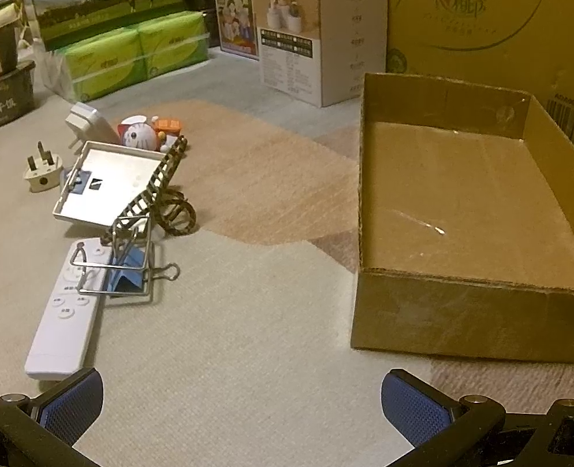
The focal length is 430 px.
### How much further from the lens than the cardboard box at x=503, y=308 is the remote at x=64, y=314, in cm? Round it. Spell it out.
Four centimetres

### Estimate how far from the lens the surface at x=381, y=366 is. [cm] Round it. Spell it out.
Twenty-five centimetres

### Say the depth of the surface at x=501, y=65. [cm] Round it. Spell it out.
Forty-six centimetres

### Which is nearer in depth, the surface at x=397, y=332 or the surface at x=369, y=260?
The surface at x=397, y=332

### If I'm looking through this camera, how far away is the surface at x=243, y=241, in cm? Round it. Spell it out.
Thirty-four centimetres

